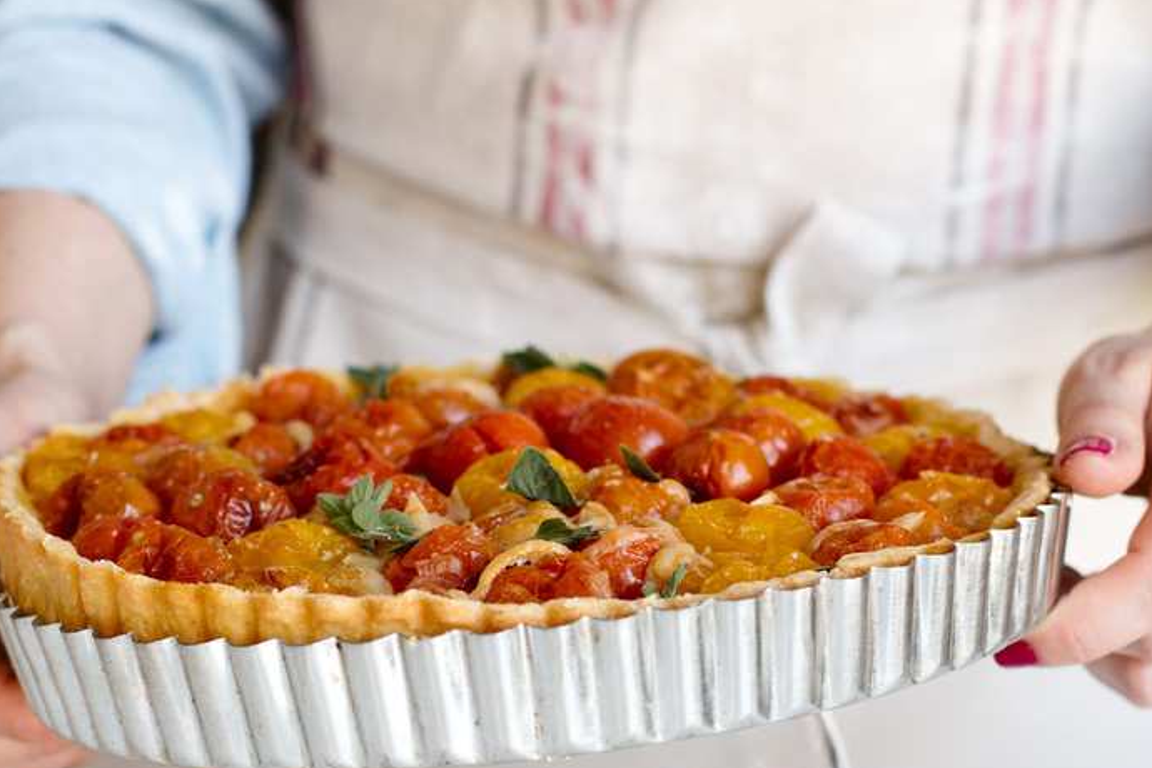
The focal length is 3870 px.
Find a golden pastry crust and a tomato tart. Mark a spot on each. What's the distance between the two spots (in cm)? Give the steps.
Golden pastry crust: at (374, 613), depth ≈ 86.2 cm
Tomato tart: at (488, 498), depth ≈ 92.4 cm
Offset across the image ≈ 3.6 cm
Depth offset = 92.4 - 86.2 = 6.2 cm
Distance = sqrt(offset across the image^2 + depth offset^2) = sqrt(3.6^2 + 6.2^2) = 7.2 cm
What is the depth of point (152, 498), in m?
0.95
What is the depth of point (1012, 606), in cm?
91.4
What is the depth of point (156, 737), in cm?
88.9
